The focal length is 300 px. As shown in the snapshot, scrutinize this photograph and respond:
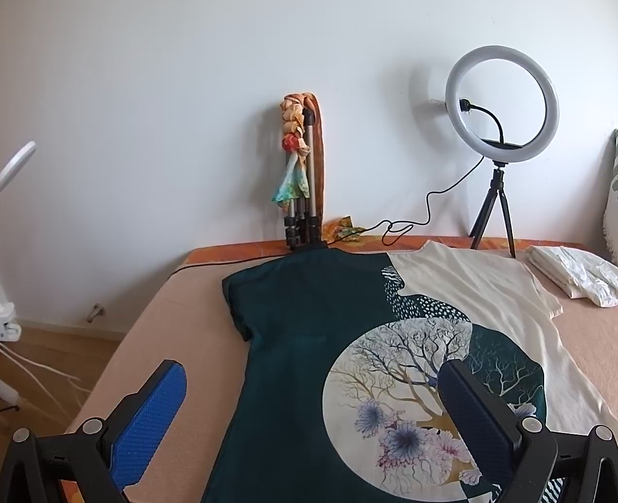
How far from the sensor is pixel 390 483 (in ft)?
0.621

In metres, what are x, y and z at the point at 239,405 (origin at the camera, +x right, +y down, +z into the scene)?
(-0.073, 0.158, 0.275)

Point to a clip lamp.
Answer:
[14, 167]

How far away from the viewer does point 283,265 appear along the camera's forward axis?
53.9cm

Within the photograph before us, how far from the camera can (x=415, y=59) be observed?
1.584 feet

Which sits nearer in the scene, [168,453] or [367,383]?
[168,453]

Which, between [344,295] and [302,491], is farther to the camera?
[344,295]

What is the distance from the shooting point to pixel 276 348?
0.347 meters

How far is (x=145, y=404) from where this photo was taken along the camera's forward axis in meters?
0.072

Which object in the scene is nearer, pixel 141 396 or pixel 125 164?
pixel 141 396

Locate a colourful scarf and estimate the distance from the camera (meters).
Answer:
(301,170), 0.545 meters

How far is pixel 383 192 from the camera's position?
615 millimetres

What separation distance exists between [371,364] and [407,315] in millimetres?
109

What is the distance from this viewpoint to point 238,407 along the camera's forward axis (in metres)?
0.273

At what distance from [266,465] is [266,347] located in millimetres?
152

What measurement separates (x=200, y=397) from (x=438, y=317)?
33.2cm

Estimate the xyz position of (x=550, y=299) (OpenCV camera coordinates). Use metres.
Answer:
(0.421, 0.074, 0.392)

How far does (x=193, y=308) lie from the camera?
461 mm

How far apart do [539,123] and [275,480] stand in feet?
2.806
